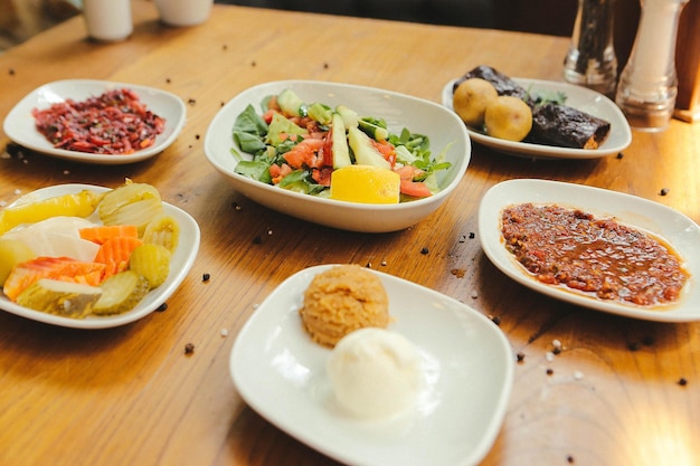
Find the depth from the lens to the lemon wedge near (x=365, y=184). The camera is 70.6 cm from the lemon wedge near (x=365, y=184).
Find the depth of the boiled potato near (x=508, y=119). The camera is 83.1 cm from the boiled potato near (x=508, y=119).
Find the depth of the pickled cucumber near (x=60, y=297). The camera is 63.7 cm from the pickled cucumber near (x=60, y=297).
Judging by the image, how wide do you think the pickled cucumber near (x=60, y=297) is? Close to 2.1 cm.
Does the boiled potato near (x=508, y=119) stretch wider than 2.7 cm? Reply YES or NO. YES.
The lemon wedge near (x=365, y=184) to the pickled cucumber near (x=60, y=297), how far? roughly 21.8 cm
